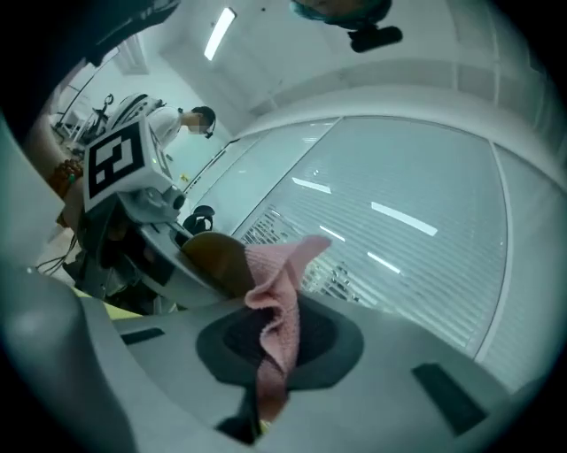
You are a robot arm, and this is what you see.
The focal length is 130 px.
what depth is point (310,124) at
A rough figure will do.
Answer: 41in
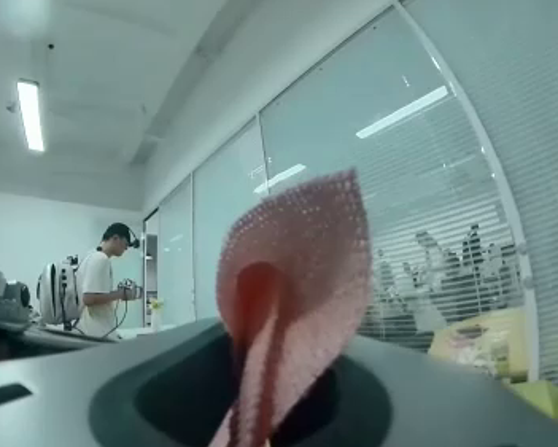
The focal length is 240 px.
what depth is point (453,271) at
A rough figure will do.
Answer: 28in
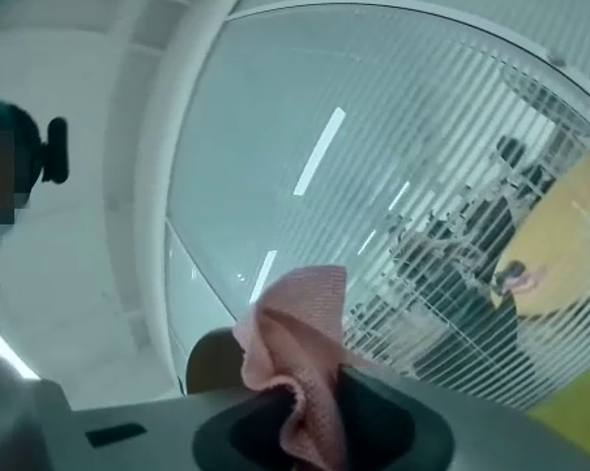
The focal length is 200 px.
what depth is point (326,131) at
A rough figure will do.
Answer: 16in
